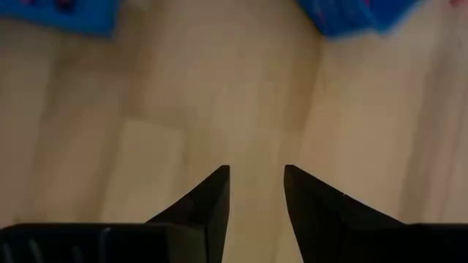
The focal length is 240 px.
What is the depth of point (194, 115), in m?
0.17
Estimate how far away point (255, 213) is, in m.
0.19
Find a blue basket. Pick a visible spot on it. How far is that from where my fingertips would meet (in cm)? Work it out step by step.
Where the fingertips would meet: at (259, 173), depth ~ 10.9 cm
Blue basket: at (88, 18), depth ~ 15.5 cm
Forward = object depth - fingertip depth = 15.5 - 10.9 = 4.6 cm
Right of the fingertips ~ -10.7 cm
Down from the fingertips ~ -9.3 cm
Distance = sqrt(forward**2 + right**2 + down**2) = sqrt(4.6**2 + (-10.7)**2 + (-9.3)**2) = 14.9 cm
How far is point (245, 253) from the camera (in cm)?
18.4
